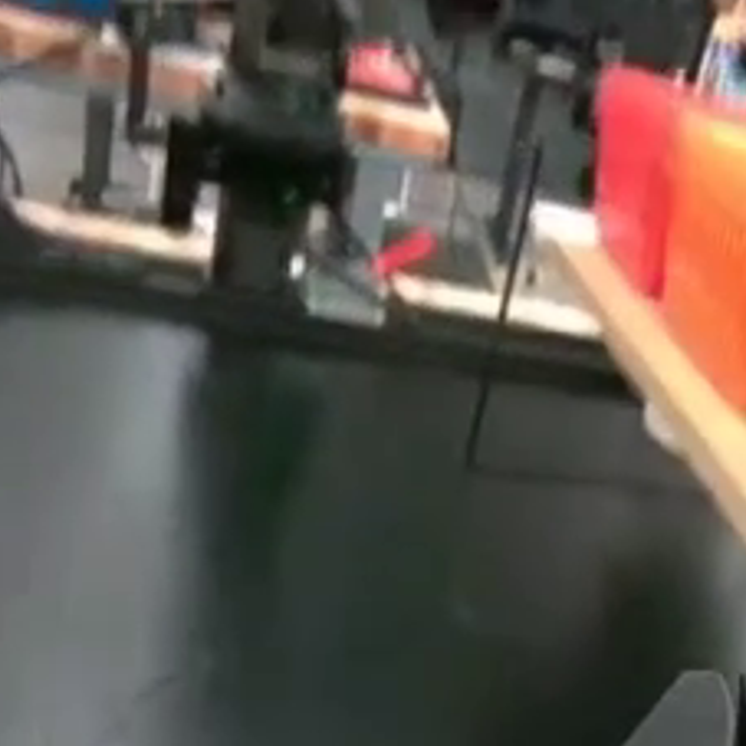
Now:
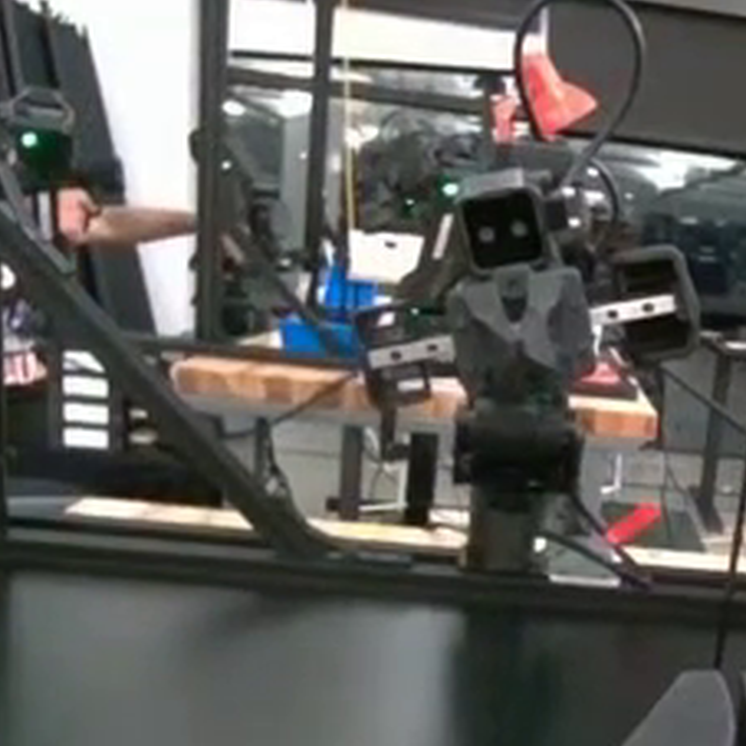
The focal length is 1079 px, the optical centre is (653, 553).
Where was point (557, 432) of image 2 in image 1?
[322, 137]
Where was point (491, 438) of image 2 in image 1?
[244, 134]
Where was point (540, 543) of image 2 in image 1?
[297, 264]
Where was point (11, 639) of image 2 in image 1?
out of view
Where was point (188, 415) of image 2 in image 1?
out of view
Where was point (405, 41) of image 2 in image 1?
out of view
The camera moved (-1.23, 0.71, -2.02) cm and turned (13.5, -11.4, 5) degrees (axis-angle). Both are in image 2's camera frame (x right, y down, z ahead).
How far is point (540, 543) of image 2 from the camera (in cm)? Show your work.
Match in image 1: (297, 264)
Lens distortion: small
Without the rotation = (297, 264) rotated by (-13.5, 11.4, -5) degrees = (520, 553)
Shift in x = 520 - 540 = -20 px
Pixels from centre = 520 - 653 = -133 px
Depth = (focal length × move right - pixels from centre × move ahead) / shift = (1079 × (-1.23) - (-133) × (-2.02)) / (-20) = (-1327.17 - 268.66) / (-20) = -1595.83 / (-20) = 79.8 cm
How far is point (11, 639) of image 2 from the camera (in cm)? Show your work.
Match in image 1: out of view, so can't triangulate
Depth by eye ≈ 60.9 cm
